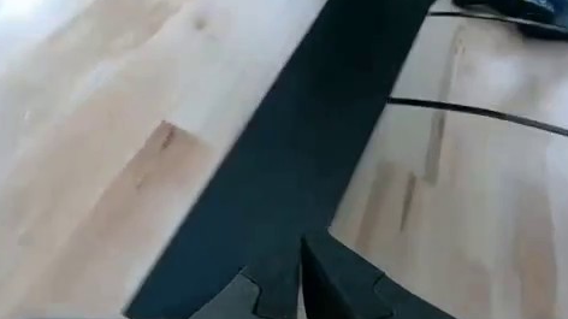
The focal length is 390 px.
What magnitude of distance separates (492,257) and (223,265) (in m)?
0.172

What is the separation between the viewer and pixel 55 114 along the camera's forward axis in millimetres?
210

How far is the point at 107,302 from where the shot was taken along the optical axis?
6.46 inches

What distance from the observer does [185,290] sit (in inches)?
7.01

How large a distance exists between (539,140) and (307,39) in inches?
8.40

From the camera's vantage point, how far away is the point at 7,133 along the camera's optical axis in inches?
7.67

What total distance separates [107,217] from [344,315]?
0.154 metres

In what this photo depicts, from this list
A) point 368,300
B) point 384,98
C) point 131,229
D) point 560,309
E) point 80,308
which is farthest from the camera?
point 384,98

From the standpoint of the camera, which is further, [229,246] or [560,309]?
[560,309]

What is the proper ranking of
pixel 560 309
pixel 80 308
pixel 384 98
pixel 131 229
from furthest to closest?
pixel 384 98 → pixel 560 309 → pixel 131 229 → pixel 80 308

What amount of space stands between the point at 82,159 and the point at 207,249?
82mm

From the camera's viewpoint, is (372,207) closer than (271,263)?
No

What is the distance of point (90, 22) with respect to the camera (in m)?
0.259

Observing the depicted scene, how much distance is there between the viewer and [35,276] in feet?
0.528

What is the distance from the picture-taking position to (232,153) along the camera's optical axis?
232 mm

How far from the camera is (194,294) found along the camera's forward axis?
178 mm

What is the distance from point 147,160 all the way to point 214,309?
0.166 metres

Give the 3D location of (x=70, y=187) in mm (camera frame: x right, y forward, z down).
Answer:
(-108, 189, 14)

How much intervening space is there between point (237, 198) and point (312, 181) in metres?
0.049

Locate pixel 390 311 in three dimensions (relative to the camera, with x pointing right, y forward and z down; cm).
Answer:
(1.7, 6.1, 2.4)

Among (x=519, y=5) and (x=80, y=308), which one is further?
(x=519, y=5)

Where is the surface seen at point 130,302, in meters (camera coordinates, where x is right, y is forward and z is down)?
(-0.069, 0.167, 0.064)

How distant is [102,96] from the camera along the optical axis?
22.7 centimetres
